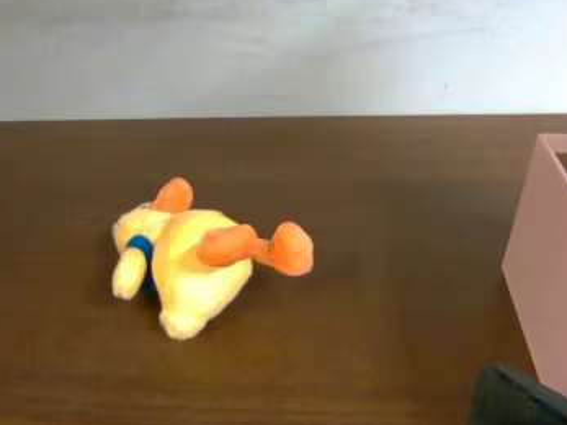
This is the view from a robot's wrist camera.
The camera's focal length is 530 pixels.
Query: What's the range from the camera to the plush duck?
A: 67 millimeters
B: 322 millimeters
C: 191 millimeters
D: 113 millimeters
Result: B
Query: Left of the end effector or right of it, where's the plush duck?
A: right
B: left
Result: B
